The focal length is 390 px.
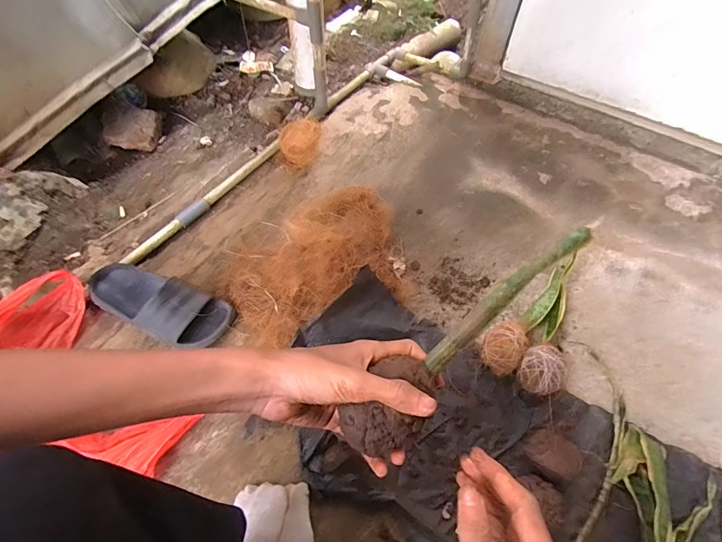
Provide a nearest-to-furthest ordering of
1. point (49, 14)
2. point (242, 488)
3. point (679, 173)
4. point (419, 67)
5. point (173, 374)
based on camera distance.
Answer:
point (173, 374), point (242, 488), point (49, 14), point (679, 173), point (419, 67)

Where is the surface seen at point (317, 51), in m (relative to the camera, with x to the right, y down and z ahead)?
(-0.105, -0.524, 0.935)

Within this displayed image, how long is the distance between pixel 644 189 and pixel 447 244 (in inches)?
20.83

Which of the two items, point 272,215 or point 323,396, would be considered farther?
point 272,215

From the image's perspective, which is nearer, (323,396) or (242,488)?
(323,396)

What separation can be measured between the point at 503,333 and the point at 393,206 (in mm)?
361

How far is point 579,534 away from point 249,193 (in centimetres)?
85.5

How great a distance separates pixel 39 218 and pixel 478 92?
1.120 m

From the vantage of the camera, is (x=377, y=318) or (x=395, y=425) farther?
(x=377, y=318)

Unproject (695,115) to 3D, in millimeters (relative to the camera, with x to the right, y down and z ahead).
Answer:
(815, -378, 953)

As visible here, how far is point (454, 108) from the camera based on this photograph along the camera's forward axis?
1096 mm

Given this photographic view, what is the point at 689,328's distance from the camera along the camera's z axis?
73.6 centimetres

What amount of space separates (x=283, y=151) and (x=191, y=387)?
748mm

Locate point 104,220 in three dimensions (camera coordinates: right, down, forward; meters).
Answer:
(-0.558, -0.110, 0.851)

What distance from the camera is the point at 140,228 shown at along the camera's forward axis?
2.811ft

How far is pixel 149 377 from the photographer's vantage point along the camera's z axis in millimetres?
252

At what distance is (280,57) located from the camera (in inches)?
48.01

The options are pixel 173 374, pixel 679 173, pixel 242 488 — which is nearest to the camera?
pixel 173 374

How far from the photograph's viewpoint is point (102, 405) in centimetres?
24.3

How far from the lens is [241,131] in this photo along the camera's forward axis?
3.424 ft

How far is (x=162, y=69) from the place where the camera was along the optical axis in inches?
37.22

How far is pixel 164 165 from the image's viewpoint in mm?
971

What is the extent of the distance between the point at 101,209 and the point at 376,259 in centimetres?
64.0
